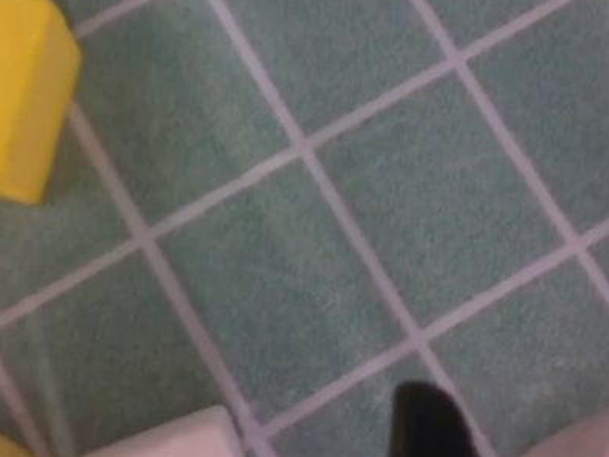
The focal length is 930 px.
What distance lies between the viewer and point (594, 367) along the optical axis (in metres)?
0.22

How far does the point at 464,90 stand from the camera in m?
0.22

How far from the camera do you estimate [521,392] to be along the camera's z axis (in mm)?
214

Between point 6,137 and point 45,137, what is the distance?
0.079 feet

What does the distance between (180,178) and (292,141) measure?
0.090ft

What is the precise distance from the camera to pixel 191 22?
220 millimetres

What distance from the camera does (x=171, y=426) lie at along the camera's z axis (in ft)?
0.59

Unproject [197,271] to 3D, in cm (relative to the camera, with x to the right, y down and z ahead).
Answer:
(-2.4, 1.0, 21.2)

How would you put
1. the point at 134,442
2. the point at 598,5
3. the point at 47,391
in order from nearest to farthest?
the point at 134,442 < the point at 47,391 < the point at 598,5

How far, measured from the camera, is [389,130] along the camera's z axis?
22.0 centimetres

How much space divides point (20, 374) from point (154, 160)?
57 millimetres

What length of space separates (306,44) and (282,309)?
0.06 metres

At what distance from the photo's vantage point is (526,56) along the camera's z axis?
226 millimetres

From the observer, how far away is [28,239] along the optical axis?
0.687 feet

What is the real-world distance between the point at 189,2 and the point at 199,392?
0.09 meters

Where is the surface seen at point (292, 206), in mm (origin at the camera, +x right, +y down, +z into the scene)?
(-3, -5, 216)

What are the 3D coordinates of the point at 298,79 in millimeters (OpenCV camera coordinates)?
(-1, -35, 220)

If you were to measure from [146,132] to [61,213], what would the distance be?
27 millimetres

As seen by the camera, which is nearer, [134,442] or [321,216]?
[134,442]

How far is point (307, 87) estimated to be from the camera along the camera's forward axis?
0.22m

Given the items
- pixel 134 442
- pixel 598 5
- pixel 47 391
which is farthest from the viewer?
pixel 598 5

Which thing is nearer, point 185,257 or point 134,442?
point 134,442
